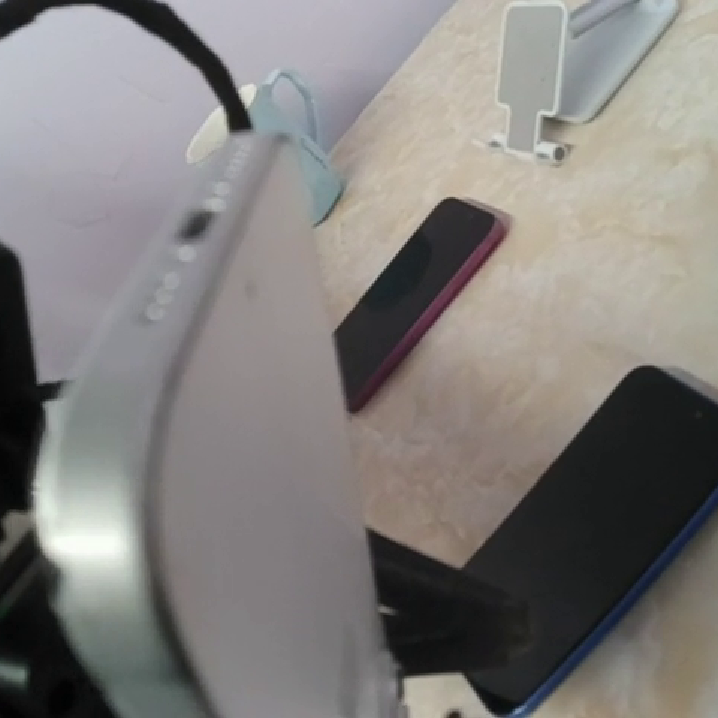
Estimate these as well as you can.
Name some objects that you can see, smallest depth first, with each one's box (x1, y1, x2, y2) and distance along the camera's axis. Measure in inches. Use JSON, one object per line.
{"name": "white phone stand", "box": [489, 0, 679, 165], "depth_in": 16.4}
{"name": "red smartphone", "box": [334, 199, 509, 413], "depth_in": 18.0}
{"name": "light blue plastic object", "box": [248, 69, 344, 226], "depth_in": 24.0}

